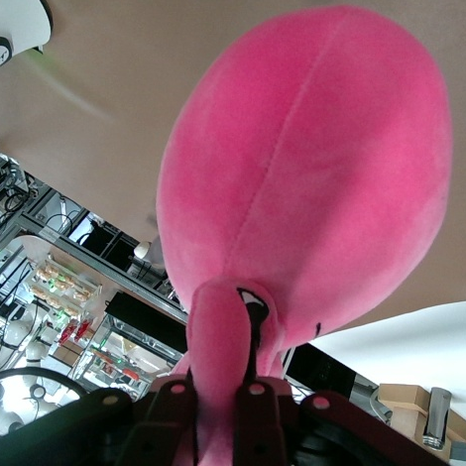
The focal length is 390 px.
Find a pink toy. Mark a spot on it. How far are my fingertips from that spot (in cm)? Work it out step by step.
Where the fingertips would meet: pixel (226, 377), depth ≈ 16.4 cm
Pink toy: pixel (305, 173), depth ≈ 14.9 cm
Forward = object depth − fingertip depth = 14.9 − 16.4 = -1.5 cm
Right of the fingertips ≈ 3.2 cm
Down from the fingertips ≈ -8.5 cm
Straight-line distance = √(forward² + right² + down²) = √((-1.5)² + 3.2² + (-8.5)²) = 9.2 cm
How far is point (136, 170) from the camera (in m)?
0.881
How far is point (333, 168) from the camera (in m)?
0.150
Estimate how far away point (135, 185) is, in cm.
94.4
